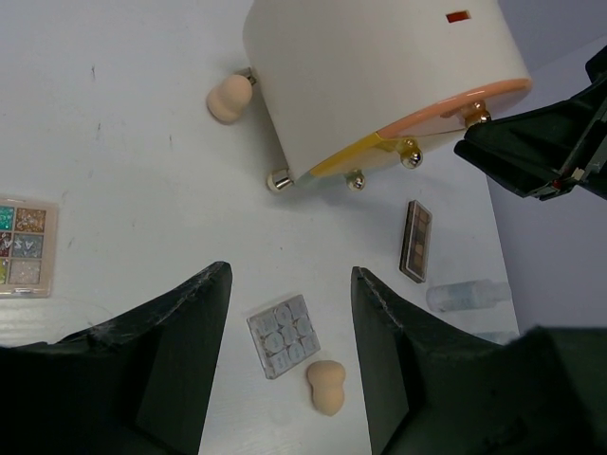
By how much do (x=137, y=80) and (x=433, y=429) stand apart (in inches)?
15.41

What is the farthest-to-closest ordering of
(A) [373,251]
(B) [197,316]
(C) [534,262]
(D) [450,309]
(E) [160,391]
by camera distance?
(C) [534,262] → (D) [450,309] → (A) [373,251] → (B) [197,316] → (E) [160,391]

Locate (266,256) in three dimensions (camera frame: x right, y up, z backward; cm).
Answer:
(-4.1, -2.8, -40.5)

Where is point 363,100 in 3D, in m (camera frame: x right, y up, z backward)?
(0.046, 0.099, -0.283)

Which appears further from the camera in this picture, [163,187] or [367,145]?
[163,187]

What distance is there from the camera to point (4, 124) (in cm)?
27.9

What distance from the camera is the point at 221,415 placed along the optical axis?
33.3cm

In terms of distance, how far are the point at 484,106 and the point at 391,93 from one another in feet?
0.32

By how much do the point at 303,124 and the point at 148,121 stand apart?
150 mm

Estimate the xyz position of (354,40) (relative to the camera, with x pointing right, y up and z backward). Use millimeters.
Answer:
(39, 145, -282)

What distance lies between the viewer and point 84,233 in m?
0.30

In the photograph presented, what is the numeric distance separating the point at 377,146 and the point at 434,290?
34.9 cm

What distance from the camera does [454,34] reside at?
0.882 ft

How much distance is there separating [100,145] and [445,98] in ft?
0.93

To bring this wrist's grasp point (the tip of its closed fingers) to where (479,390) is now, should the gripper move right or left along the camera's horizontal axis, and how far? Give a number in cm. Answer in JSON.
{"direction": "right", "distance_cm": 2.8}

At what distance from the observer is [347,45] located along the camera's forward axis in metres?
0.28

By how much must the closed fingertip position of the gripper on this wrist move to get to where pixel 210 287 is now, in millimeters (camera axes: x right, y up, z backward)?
(-24, -2, 29)

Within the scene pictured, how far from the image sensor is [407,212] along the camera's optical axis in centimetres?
60.2

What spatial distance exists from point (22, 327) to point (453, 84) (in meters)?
0.35

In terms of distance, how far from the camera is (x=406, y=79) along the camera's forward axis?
0.27 metres

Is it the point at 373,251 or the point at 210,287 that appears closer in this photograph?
the point at 210,287

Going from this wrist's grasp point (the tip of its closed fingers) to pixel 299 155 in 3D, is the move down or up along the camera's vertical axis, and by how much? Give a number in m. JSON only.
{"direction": "up", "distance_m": 0.086}

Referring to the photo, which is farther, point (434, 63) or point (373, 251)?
point (373, 251)

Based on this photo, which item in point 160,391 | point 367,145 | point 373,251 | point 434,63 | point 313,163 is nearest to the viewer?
point 160,391

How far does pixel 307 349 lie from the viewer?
1.311 ft

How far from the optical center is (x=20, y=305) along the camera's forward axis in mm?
260

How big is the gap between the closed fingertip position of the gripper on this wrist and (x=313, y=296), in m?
0.29
